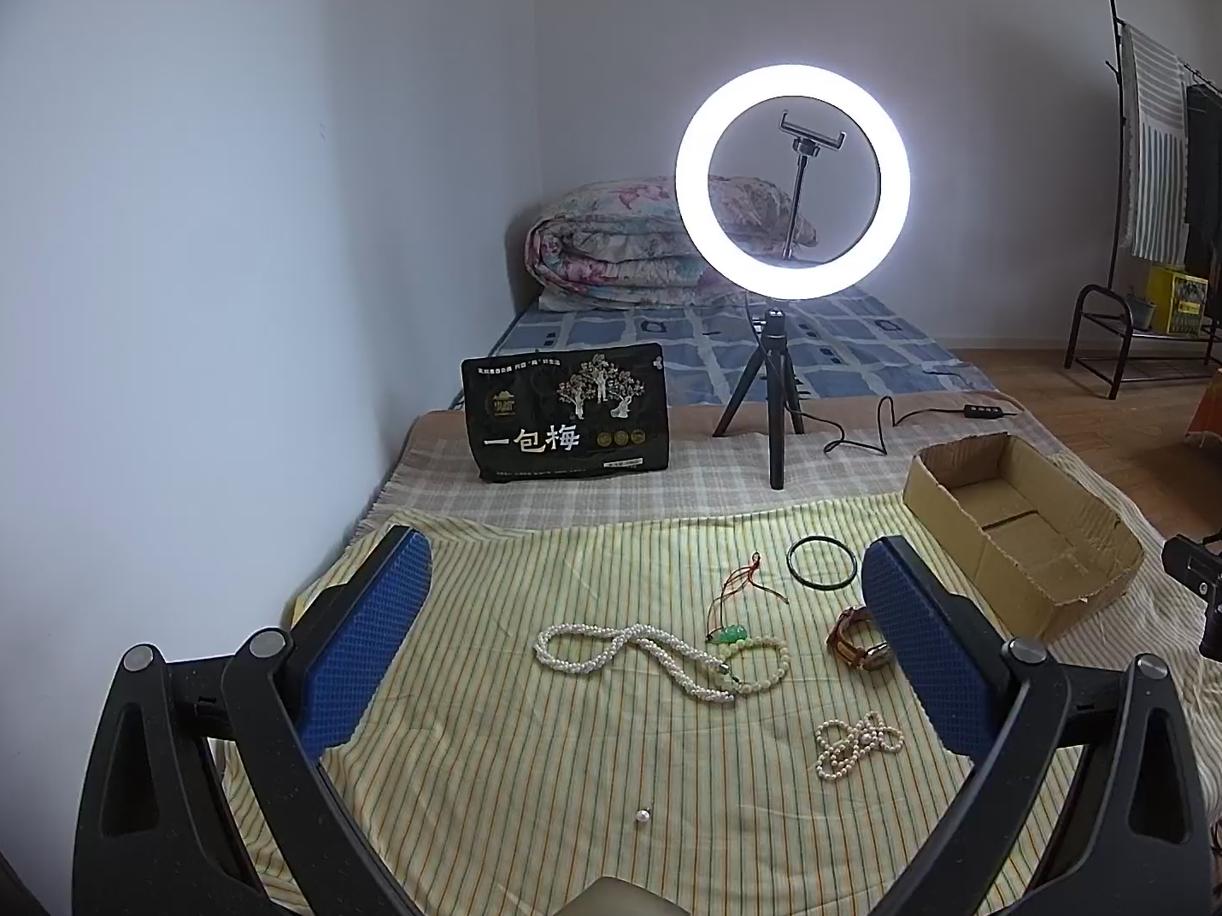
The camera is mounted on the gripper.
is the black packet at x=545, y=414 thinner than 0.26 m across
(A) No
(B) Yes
B
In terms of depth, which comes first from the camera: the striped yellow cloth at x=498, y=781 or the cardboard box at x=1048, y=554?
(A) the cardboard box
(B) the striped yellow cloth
B
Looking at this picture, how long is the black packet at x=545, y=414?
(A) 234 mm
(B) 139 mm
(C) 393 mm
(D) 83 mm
A
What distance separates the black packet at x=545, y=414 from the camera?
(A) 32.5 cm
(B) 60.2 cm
B
